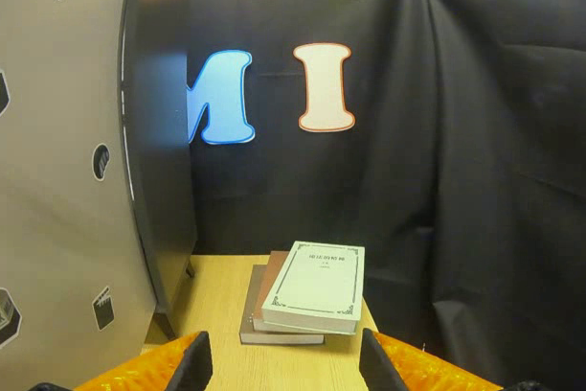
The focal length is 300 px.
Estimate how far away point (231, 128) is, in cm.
75.4
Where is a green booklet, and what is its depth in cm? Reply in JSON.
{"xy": [314, 299], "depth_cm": 50.4}
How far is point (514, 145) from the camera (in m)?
0.534
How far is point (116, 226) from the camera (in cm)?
32.4
